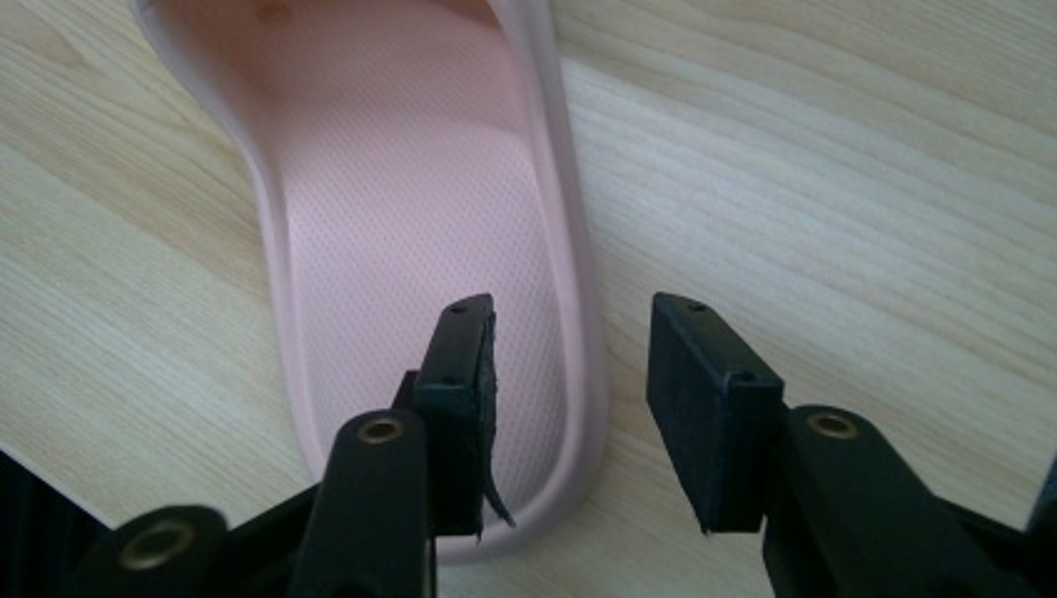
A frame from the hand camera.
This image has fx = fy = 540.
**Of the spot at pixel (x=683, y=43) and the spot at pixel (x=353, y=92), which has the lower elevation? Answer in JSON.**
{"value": "spot at pixel (x=683, y=43)"}

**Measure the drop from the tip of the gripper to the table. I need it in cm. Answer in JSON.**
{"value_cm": 5.4}

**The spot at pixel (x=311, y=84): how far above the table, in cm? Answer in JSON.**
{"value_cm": 2.2}

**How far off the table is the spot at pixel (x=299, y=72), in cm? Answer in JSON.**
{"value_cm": 2.2}

